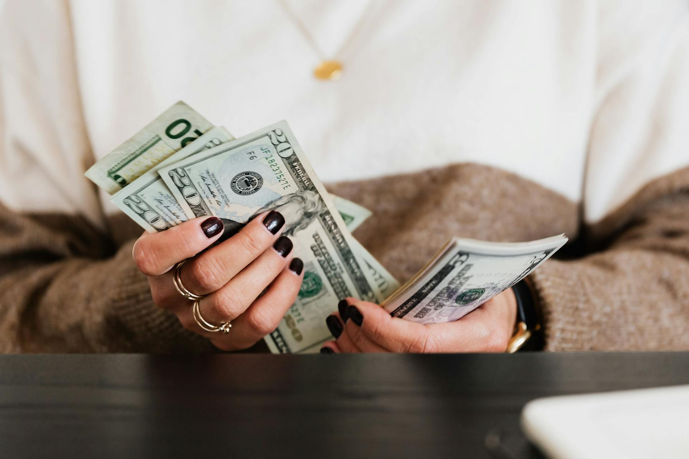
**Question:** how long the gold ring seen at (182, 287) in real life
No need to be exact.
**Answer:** 19 millimeters

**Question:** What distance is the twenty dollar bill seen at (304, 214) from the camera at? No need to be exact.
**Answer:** 304 millimeters

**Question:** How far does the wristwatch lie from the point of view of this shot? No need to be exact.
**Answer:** 313 millimeters

